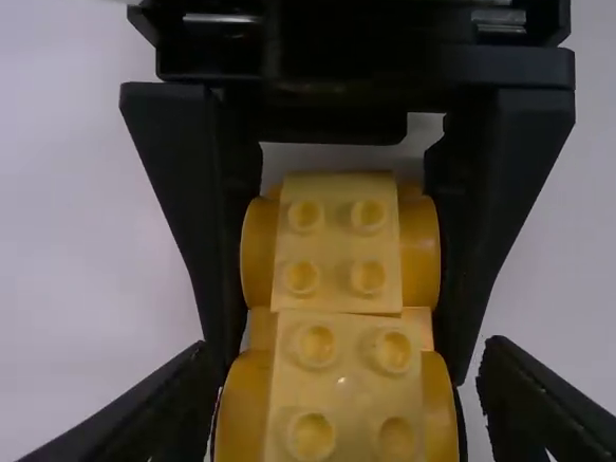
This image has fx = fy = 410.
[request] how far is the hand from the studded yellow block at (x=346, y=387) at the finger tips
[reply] 0.8 cm
